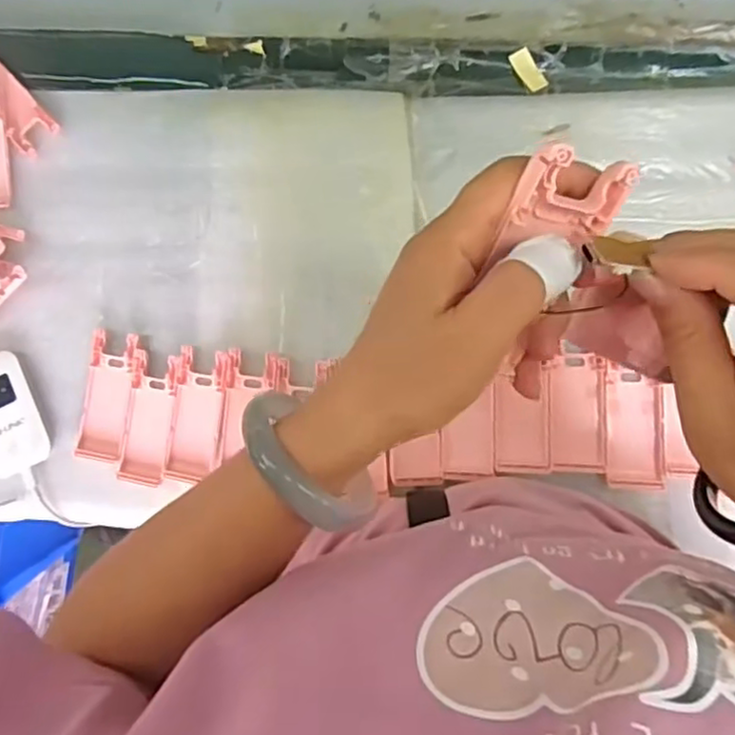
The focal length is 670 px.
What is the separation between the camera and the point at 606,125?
50.4 centimetres

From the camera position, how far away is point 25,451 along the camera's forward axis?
519 mm

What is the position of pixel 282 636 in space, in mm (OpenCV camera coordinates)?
(-32, 98, 256)

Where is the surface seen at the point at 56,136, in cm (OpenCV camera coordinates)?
(-26.1, -19.4, 52.0)

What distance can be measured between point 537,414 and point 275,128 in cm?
29.8

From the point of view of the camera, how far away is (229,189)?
514 mm

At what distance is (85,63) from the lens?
1.699ft

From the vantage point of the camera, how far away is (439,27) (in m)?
0.509

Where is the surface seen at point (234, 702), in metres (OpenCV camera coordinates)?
(-0.045, 0.109, 0.228)

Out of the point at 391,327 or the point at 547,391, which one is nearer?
the point at 391,327

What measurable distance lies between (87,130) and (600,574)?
1.601ft

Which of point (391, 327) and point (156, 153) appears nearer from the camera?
point (391, 327)

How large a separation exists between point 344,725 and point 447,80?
0.450 meters

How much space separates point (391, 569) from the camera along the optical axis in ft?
0.918

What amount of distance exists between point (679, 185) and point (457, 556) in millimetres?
361

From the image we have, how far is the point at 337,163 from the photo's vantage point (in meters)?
0.512

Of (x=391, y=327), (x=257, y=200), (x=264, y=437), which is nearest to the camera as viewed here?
(x=391, y=327)

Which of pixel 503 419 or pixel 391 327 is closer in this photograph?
pixel 391 327

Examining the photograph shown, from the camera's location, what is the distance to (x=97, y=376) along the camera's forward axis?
0.527 meters

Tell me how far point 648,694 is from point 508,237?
153 mm

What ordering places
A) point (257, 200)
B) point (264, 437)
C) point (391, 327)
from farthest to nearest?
point (257, 200)
point (264, 437)
point (391, 327)

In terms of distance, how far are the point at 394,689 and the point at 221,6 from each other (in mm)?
511

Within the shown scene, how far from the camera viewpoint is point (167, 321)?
0.526m
